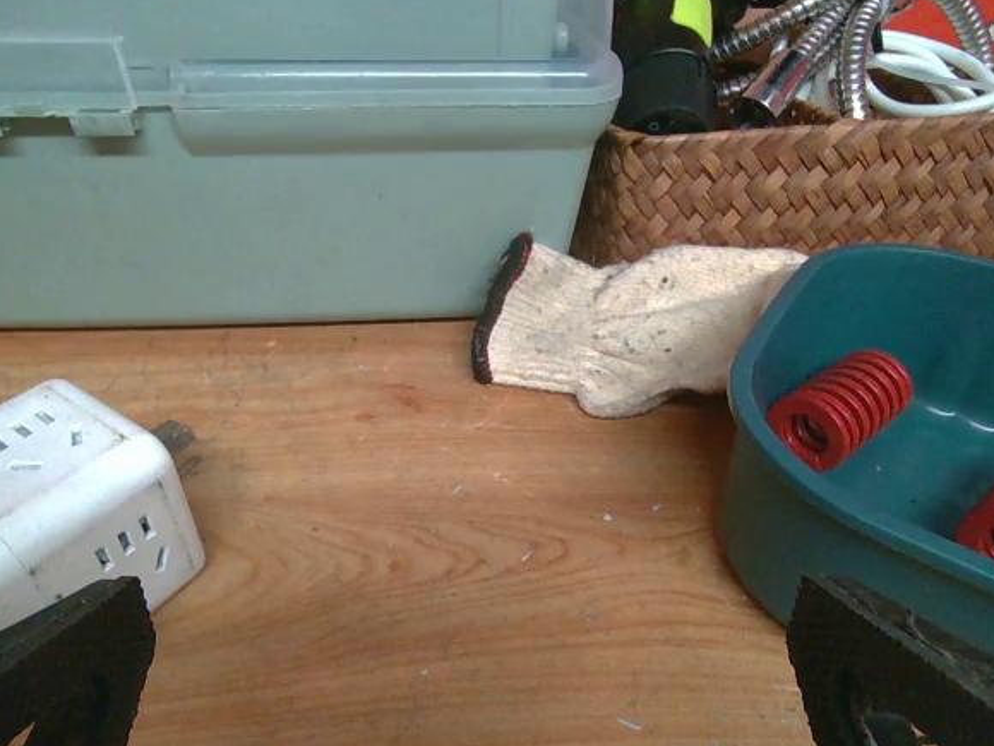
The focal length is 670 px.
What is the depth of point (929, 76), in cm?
36.0
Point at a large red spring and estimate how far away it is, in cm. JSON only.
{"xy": [838, 409], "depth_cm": 23.0}
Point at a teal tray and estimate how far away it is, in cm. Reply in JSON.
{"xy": [873, 520], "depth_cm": 14.6}
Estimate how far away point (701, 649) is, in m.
0.192
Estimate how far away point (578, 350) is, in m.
0.284
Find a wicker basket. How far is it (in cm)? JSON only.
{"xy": [892, 180], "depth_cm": 31.8}
